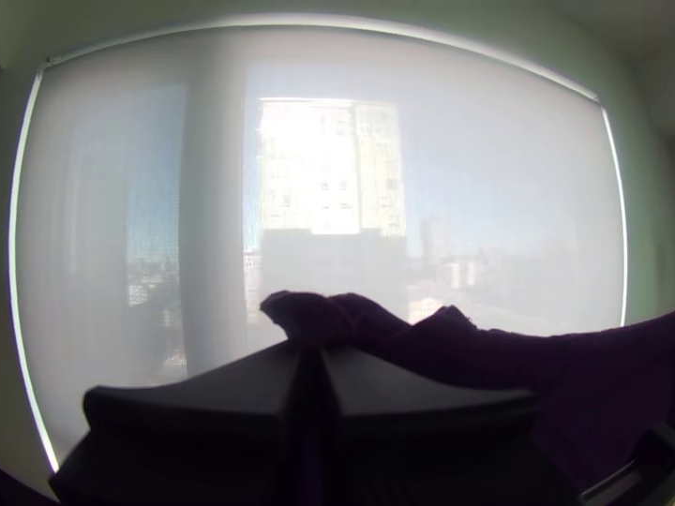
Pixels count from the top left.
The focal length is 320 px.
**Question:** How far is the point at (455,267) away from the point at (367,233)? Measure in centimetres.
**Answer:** 21.2 cm

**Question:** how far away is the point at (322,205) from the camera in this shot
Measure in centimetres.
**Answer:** 62.1 cm

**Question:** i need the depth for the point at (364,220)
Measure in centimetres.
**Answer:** 63.6 cm

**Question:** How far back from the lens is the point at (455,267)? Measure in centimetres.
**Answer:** 67.4 cm

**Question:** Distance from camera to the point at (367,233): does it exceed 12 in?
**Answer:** yes

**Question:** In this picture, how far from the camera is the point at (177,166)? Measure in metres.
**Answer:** 0.570 m

